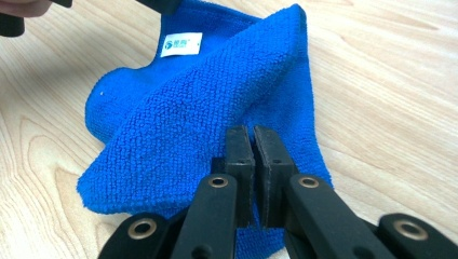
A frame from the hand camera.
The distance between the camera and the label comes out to 0.197 m.
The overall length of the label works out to 0.033 m.
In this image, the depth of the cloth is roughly 0.112 m.
